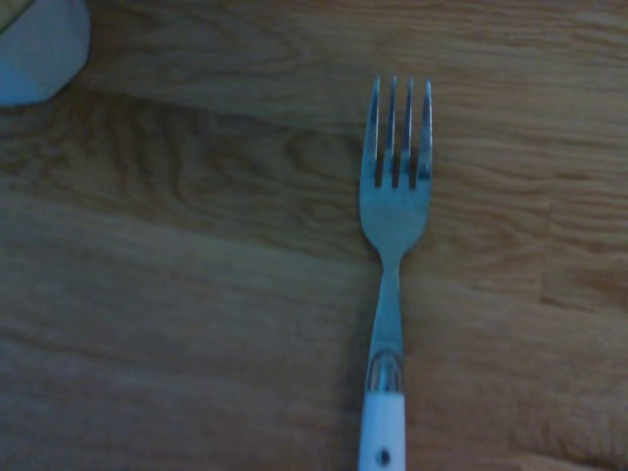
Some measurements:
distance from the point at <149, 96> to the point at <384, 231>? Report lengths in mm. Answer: 120 millimeters
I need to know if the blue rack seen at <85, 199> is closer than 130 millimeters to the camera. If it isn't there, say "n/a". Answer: n/a
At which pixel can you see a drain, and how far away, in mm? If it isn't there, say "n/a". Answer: n/a
